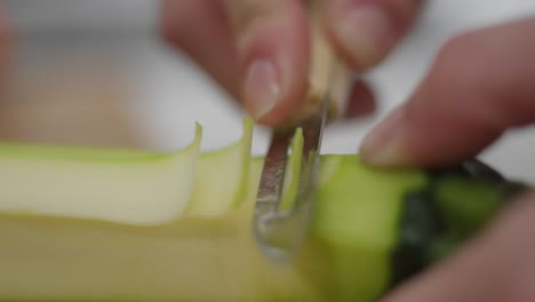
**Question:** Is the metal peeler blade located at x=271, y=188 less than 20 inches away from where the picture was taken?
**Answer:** yes

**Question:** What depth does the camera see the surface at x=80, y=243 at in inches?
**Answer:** 12.0

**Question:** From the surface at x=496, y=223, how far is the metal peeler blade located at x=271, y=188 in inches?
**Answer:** 2.3

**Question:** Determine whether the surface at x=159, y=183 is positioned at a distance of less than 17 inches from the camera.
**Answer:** yes

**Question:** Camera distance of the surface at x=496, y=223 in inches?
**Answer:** 10.8

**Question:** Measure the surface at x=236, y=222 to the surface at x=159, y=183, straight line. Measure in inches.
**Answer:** 0.9

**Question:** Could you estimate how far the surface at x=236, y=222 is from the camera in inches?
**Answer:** 11.7

